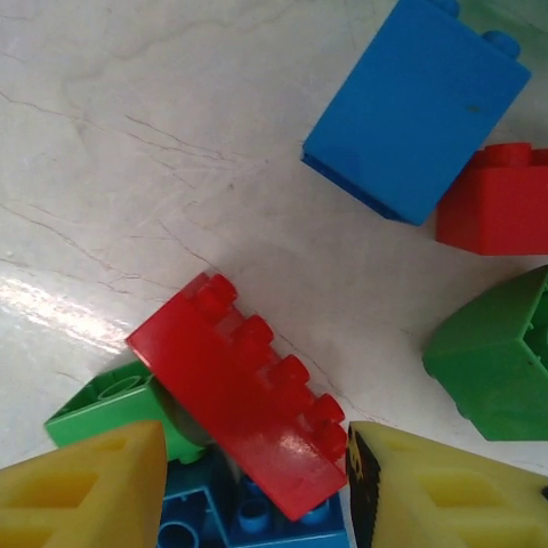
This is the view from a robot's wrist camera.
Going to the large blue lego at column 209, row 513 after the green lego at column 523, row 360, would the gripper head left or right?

Left

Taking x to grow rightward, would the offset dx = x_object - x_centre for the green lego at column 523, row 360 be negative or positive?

Positive

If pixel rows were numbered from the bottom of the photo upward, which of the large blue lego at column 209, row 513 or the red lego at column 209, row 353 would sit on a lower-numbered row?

The large blue lego

